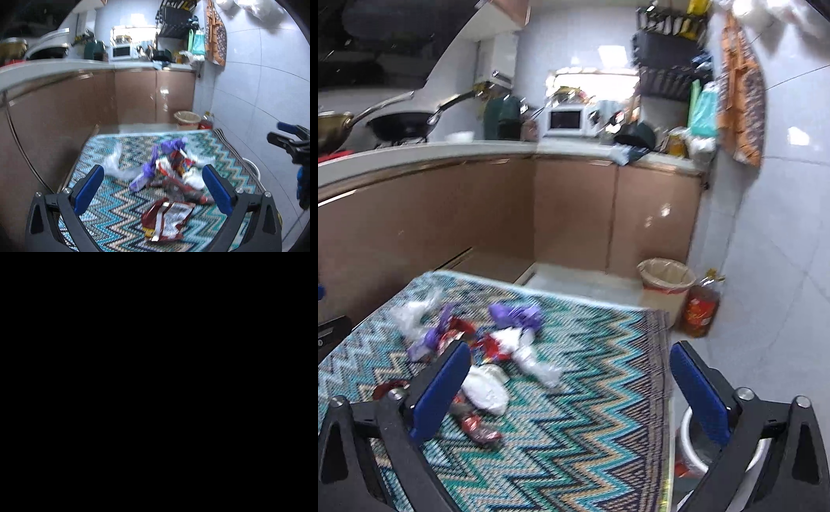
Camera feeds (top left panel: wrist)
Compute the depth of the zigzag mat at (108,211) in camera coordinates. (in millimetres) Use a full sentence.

The zigzag mat at (108,211) is at a depth of 209 mm.

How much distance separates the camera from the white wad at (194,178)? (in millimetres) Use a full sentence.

Looking through the camera, the white wad at (194,178) is about 263 mm away.

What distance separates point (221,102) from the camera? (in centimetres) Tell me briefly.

The range from the camera to point (221,102) is 101.9 cm.

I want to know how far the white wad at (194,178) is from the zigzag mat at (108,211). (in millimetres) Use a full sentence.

The estimated distance from the zigzag mat at (108,211) to the white wad at (194,178) is 218 mm.

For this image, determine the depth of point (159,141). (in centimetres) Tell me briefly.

Point (159,141) is at a depth of 45.0 cm.

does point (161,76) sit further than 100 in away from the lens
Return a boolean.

false

